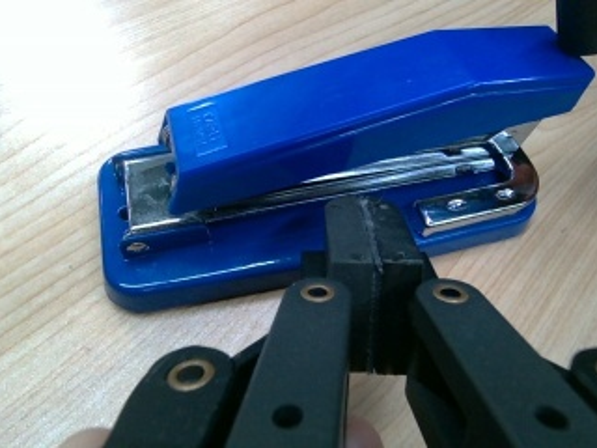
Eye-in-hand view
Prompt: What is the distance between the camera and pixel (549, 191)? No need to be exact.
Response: Approximately 14 cm.

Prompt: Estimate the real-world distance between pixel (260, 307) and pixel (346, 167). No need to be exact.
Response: Approximately 5 cm.

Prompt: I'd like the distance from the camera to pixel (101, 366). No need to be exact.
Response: Approximately 10 cm.

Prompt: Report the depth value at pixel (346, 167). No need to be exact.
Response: Approximately 9 cm.

